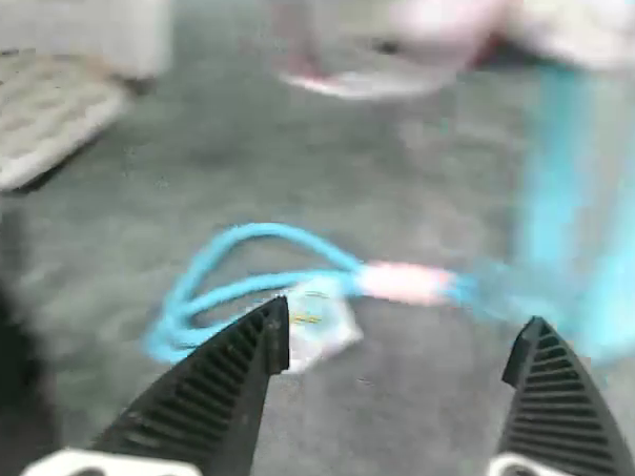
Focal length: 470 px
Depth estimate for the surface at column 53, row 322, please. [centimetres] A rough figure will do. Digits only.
19

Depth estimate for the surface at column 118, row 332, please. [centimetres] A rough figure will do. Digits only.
19

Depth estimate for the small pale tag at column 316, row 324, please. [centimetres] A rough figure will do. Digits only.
19

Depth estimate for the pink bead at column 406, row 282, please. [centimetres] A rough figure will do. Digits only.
20

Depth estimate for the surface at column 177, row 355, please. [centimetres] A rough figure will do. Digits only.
20

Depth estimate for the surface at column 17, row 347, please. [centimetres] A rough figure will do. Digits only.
19

